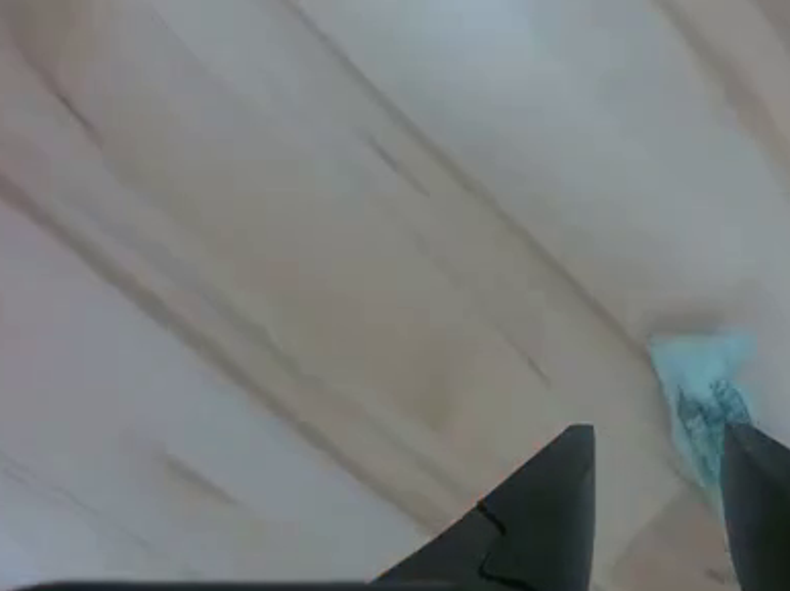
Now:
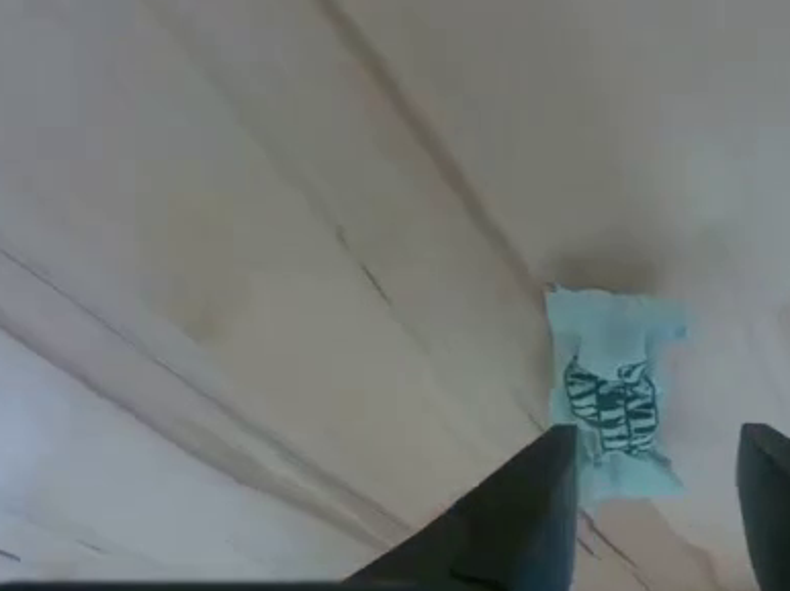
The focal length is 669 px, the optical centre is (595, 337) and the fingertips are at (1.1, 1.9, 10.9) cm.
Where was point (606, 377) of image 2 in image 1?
[706, 401]
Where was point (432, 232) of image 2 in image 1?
[562, 316]
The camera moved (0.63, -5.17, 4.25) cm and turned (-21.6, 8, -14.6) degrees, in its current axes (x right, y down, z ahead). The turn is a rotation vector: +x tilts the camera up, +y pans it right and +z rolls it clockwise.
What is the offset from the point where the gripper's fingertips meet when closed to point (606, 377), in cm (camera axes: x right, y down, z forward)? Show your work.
Same point in image 1: (706, 401)
Lens distortion: small
Corrected for the turn = (706, 401) rotated by (21.6, -8, 14.6) degrees = (626, 162)
Parallax in y = 162 - 377 = -215 px
Pixels from centre = 162 - 337 = -175 px
Depth = (focal length * move down - pixels from centre * move ahead) / parallax = (669 * (-5.17) - (-175) * 4.25) / (-215) = (-3458.73 - (-743.75)) / (-215) = -2714.98 / (-215) = 12.6 cm
Right of the camera = (x - centre x) * depth / focal length = (606 - 595) * 12.6 / 669 = 0.2 cm
Down from the camera = (y - centre y) * depth / focal length = (377 - 337) * 12.6 / 669 = 0.8 cm
From the fingertips = (right, down, depth) - fingertips = (0.2, 0.8, 12.6) - (1.1, 1.9, 10.9) = (-0.9, -1.1, 1.7) cm
If I closed now, would that point be between the fingertips? no
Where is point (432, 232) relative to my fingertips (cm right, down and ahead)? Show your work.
Same point in image 1: (562, 316)
Lens distortion: small
Corrected for the turn = (562, 316) rotated by (21.6, -8, 14.6) degrees = (501, 26)
Parallax in y = 26 - 232 = -206 px
Pixels from centre = 26 - 337 = -311 px
Depth = (focal length * move down - pixels from centre * move ahead) / parallax = (669 * (-5.17) - (-311) * 4.25) / (-206) = (-3458.73 - (-1321.75)) / (-206) = -2136.98 / (-206) = 10.4 cm
Right of the camera = (x - centre x) * depth / focal length = (432 - 595) * 10.4 / 669 = -2.5 cm
Down from the camera = (y - centre y) * depth / focal length = (232 - 337) * 10.4 / 669 = -1.6 cm
From the fingertips = (right, down, depth) - fingertips = (-2.5, -1.6, 10.4) - (1.1, 1.9, 10.9) = (-3.6, -3.5, -0.5) cm
If I closed now, would that point be between the fingertips? no
